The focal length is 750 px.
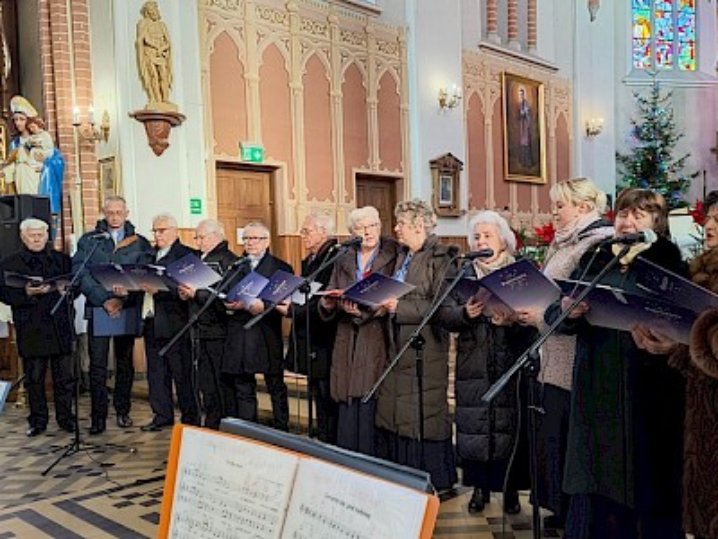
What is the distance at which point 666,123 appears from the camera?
13.7 m

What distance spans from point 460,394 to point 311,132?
18.8ft

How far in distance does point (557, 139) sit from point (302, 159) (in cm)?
550

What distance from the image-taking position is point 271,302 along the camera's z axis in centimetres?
376

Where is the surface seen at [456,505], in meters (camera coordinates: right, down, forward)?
(0.45, 1.07, 3.37)

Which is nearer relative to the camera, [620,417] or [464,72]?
[620,417]

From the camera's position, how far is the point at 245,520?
40.8 inches

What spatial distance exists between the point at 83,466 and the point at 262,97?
4621mm

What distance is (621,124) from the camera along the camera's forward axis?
1405 cm

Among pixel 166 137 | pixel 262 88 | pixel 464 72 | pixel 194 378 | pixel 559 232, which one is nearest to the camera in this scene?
pixel 559 232

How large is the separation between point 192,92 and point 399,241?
4407mm

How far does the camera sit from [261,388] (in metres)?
5.97

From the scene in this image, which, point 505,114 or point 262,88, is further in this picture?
point 505,114

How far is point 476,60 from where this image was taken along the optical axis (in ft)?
34.5

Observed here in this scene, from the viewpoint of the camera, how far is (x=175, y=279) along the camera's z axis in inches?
155

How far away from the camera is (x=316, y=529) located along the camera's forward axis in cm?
92

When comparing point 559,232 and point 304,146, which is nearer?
point 559,232

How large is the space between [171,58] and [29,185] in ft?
5.44

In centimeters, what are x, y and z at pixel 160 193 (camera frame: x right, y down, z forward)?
(-175, -68, 679)

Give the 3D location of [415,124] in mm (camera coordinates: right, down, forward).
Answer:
(719, -1828, 9418)

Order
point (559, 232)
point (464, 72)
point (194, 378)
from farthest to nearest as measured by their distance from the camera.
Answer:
point (464, 72)
point (194, 378)
point (559, 232)

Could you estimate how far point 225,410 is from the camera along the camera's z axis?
448cm

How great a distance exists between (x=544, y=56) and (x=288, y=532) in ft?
39.1
